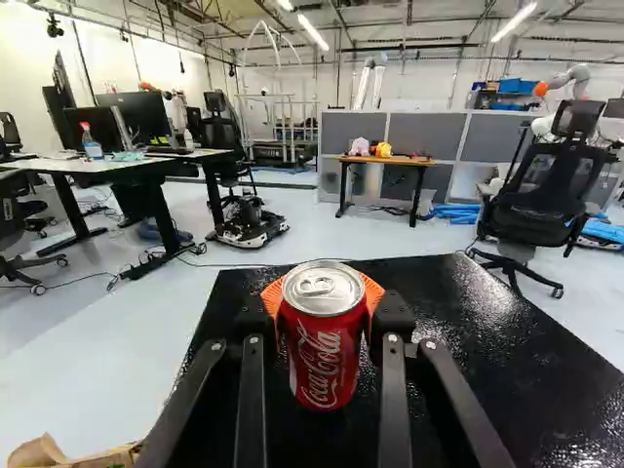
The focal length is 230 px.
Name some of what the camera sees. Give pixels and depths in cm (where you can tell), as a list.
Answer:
- yellow toy (383, 150): 255.3 cm
- pink toy (359, 147): 256.9 cm
- spray bottle (91, 146): 150.8 cm
- white desk (107, 164)

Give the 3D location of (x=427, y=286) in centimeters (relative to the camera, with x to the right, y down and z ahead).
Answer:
(17.2, 6.8, 37.9)

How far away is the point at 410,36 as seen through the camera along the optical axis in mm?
6064

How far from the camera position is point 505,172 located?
2.115m

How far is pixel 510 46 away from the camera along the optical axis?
5827 mm

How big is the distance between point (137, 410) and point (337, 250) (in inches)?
64.93

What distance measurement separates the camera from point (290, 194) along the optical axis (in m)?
3.768

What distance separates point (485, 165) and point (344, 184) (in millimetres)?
1656

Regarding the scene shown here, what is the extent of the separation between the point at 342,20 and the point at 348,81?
129.1 centimetres

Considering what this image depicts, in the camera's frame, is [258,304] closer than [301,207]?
Yes

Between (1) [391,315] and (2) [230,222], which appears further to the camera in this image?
(2) [230,222]

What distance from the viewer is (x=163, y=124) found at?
1.787m

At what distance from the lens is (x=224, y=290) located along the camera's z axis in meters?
0.365

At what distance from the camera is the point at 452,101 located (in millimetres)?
6499

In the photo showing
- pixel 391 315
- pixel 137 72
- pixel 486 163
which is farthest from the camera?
pixel 137 72

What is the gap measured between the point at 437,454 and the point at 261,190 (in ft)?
13.341

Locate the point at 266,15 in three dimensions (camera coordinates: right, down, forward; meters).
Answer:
(-1.434, -5.940, 5.912)

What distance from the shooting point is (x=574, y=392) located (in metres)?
0.222
